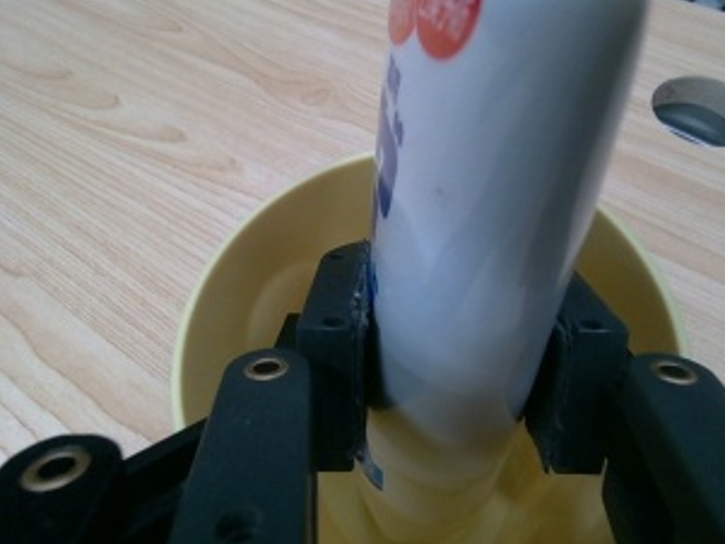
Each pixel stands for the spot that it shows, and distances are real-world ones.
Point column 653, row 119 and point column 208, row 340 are 0.246 m apart.
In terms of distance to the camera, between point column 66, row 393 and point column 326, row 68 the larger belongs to point column 326, row 68.
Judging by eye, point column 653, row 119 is 0.244 m from the camera.
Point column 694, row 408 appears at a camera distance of 0.061 m.
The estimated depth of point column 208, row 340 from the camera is 0.085 m.
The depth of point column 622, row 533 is 0.067 m.
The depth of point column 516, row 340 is 0.068 m.
